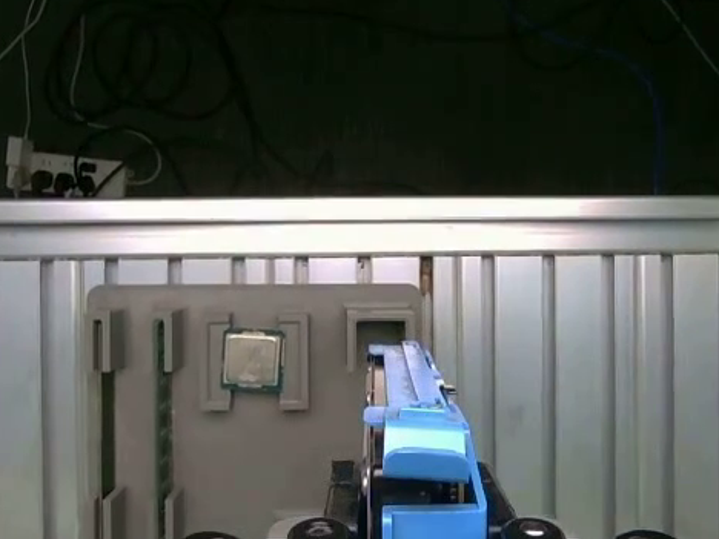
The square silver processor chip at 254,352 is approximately 0.034 m in width.
